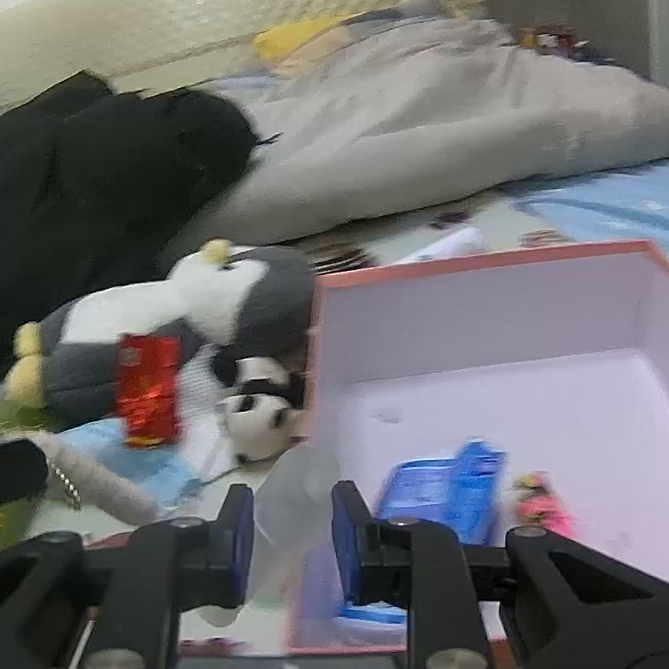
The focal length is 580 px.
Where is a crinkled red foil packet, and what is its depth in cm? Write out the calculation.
Position in the image: (149, 359)
Edges: (147, 335), (148, 446)
Apparent size = sqrt((148 - 147)**2 + (446 - 335)**2) = 111 px
True size ~ 10.2 cm
Depth = focal length * true size / apparent size = 580 * 10.2 / 111 = 53.3 cm
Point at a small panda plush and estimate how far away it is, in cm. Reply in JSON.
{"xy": [262, 408], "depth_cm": 47.7}
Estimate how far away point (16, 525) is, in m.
0.463
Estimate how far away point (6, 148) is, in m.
0.740
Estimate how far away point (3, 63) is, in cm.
172.5
